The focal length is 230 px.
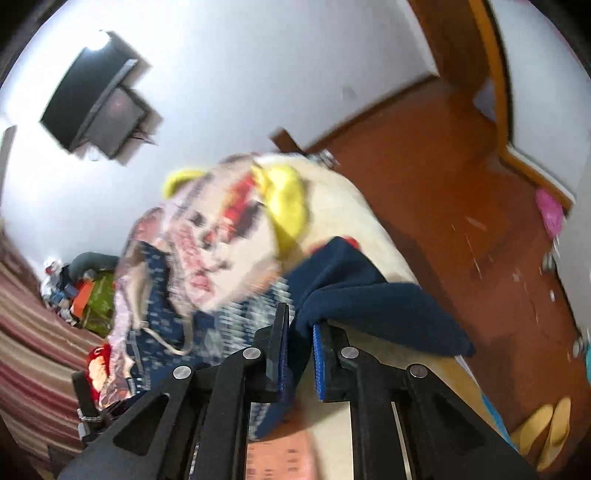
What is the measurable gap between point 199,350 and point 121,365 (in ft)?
1.569

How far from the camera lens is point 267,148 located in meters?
1.377

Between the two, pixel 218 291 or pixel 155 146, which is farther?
pixel 155 146

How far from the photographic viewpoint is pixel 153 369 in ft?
1.124

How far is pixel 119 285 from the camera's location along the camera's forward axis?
0.634 metres

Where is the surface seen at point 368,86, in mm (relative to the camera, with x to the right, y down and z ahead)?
(499, -1156, 1247)

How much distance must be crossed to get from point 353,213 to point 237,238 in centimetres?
20.1

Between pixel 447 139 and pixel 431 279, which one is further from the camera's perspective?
pixel 447 139

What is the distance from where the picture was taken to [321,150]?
1.448 metres

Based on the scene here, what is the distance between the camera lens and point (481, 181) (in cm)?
70.8

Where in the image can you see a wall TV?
(84,88)

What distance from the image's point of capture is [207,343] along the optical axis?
0.244 metres

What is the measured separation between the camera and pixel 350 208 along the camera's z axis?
38.8 centimetres

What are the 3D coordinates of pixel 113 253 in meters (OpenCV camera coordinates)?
(-1.498, 0.034, 1.400)

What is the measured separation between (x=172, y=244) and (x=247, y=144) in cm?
107.2

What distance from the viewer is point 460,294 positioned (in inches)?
23.43

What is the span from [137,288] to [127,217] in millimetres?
1291

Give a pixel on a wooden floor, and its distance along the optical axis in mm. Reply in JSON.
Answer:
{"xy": [461, 177], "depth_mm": 781}

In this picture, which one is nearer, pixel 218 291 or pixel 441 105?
pixel 218 291
